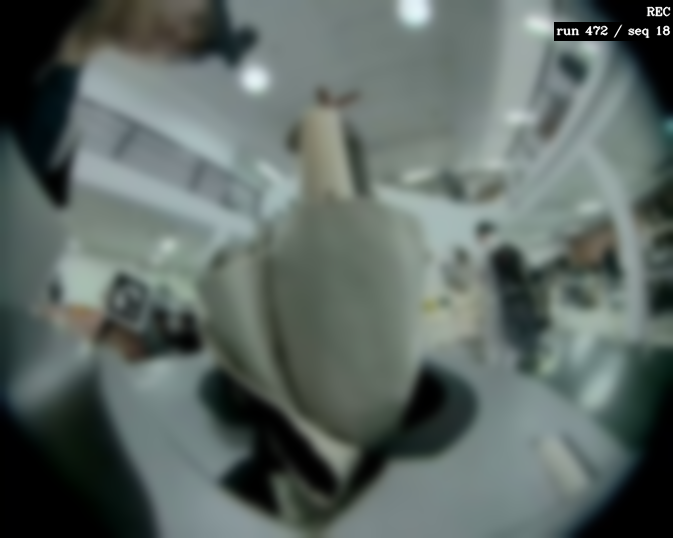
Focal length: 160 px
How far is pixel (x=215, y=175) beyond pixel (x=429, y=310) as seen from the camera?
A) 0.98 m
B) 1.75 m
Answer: A
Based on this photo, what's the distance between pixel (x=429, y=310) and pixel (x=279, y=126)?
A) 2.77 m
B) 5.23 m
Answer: B
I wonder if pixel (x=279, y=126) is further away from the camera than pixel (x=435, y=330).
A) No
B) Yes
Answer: B
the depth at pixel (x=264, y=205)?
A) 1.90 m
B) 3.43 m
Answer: B
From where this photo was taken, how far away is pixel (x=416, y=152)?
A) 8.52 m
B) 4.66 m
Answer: B
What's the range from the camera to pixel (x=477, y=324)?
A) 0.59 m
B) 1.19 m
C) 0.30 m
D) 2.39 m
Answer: B
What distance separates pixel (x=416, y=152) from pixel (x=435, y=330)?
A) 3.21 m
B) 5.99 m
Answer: B
